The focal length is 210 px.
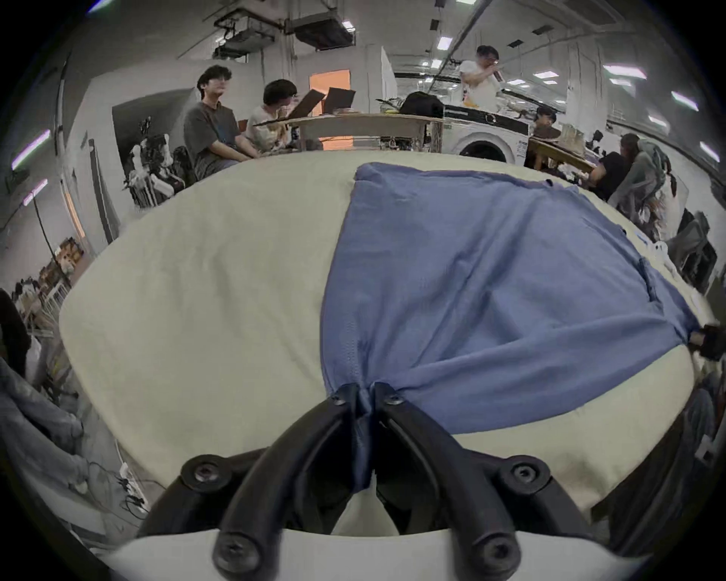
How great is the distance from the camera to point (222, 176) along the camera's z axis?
0.593m

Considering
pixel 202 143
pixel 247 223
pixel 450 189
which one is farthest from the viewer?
pixel 202 143

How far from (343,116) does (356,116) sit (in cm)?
6.6

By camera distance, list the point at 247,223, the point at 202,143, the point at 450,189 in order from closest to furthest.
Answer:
the point at 247,223 → the point at 450,189 → the point at 202,143

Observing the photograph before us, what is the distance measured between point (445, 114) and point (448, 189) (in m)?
1.123

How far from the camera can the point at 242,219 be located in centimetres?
26.3

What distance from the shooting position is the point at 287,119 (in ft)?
2.833

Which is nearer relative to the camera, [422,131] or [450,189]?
[450,189]

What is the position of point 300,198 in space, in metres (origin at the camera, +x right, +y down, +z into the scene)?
(-0.098, -0.144, 0.303)

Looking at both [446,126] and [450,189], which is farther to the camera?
[446,126]

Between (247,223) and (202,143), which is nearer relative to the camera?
(247,223)

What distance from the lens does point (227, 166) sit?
104.3 cm

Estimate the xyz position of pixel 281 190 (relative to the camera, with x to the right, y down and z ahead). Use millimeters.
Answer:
(-148, -183, 345)

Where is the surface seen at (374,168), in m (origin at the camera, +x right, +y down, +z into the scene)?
(0.020, -0.220, 0.344)

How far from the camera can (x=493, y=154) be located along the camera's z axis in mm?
1027

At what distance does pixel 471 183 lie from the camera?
1.075ft

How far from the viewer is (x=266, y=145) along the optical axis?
1308mm

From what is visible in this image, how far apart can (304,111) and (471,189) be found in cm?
117.7

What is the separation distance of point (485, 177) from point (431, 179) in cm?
13.1

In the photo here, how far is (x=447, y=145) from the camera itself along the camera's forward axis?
1054mm

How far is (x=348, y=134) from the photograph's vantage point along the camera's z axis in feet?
3.433

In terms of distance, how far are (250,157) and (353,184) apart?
4.487 feet

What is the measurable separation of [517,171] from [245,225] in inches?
37.20
